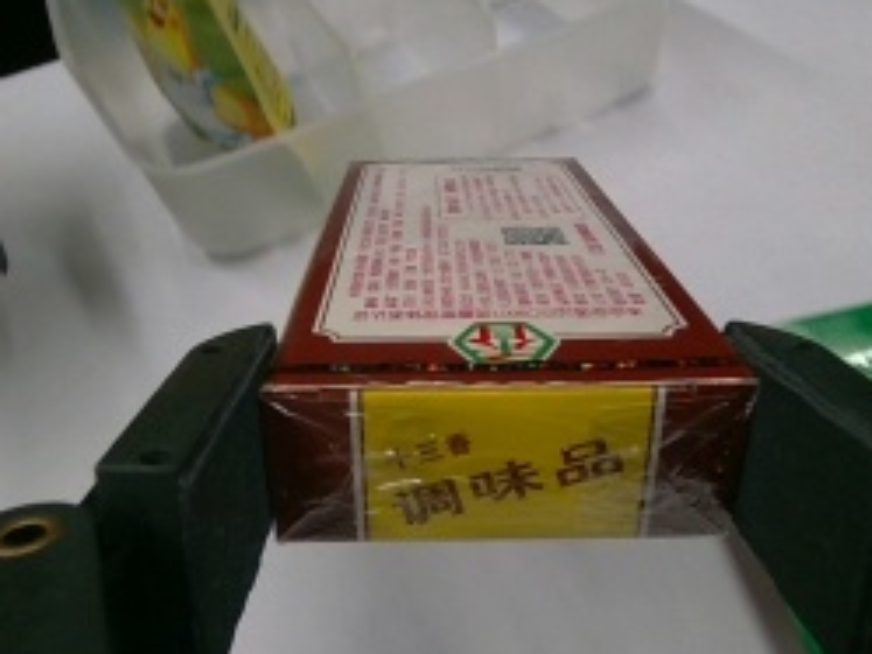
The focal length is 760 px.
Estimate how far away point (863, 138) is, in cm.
29.5
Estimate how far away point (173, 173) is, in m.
0.260
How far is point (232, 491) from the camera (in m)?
0.075
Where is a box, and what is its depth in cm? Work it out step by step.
Location: (509, 389)
Endpoints: (281, 350), (725, 346)
Size in the image = √((725 - 281)² + (350 - 346)²) = 444 px
Real size ≈ 5.2 cm
Depth = focal length · real size / size in the image = 760 · 5.2 / 444 = 8.9 cm
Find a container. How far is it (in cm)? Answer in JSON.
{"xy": [457, 19], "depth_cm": 32.0}
